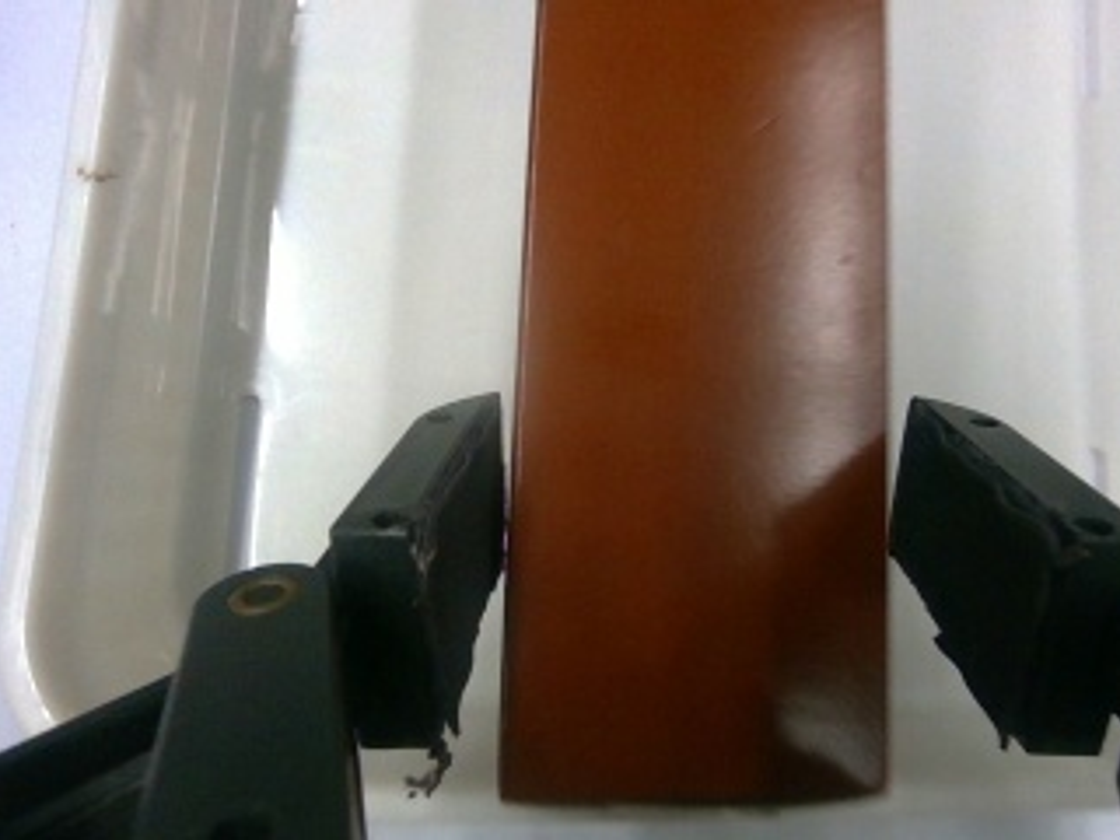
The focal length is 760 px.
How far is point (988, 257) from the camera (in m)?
0.164
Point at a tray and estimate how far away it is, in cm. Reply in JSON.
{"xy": [148, 348], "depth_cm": 11.9}
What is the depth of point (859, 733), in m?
0.086
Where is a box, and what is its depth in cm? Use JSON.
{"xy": [691, 211], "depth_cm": 8.6}
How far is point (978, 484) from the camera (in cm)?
7.9
